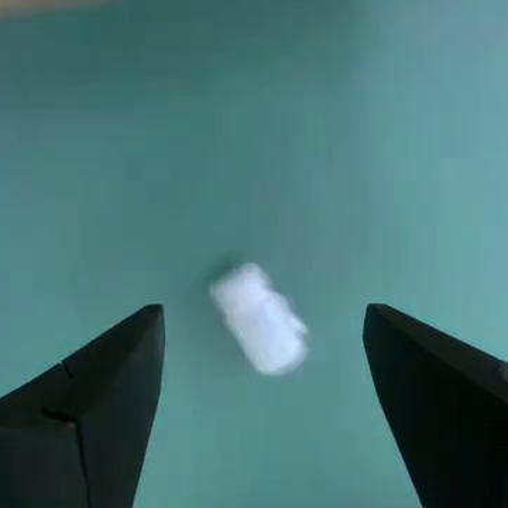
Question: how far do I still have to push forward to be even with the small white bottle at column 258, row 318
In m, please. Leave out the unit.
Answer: 0.166

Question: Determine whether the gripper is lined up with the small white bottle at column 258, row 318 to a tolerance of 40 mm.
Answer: No

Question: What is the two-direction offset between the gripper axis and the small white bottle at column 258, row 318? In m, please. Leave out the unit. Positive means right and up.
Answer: 0.006, -0.088

